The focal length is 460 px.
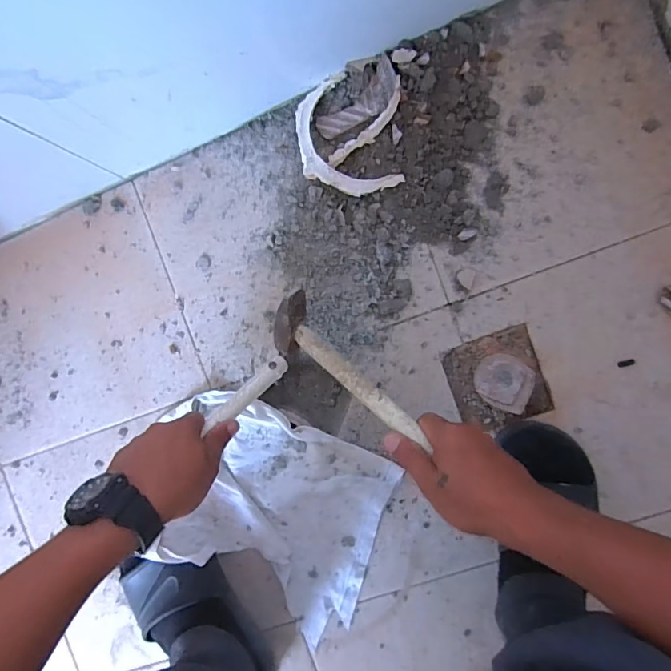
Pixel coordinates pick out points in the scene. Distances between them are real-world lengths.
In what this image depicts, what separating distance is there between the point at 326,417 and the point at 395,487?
4.73 inches

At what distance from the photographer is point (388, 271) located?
530 millimetres

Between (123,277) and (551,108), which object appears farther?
(123,277)

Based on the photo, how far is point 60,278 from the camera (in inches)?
22.76

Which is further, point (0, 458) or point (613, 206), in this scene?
point (0, 458)

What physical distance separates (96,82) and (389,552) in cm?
55.8

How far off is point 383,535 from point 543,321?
1.013 ft

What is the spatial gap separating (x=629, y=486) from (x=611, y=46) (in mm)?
487

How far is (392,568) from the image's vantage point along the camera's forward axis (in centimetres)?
55.1

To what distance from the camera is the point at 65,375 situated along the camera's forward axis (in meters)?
0.588

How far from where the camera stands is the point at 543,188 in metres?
0.518

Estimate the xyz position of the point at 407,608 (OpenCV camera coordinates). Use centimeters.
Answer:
(8.6, 32.4, 55.1)

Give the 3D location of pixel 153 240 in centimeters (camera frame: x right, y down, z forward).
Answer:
(-22.1, -11.5, 56.4)

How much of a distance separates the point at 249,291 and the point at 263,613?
397 millimetres

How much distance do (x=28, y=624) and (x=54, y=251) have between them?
1.386 ft

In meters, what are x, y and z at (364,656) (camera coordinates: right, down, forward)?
(0.035, 0.388, 0.563)

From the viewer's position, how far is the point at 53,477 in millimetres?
600

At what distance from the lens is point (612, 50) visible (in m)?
0.506

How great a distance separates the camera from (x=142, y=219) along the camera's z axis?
0.564 meters

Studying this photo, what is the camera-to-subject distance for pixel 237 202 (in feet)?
1.801

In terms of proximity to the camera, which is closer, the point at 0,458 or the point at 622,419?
the point at 622,419
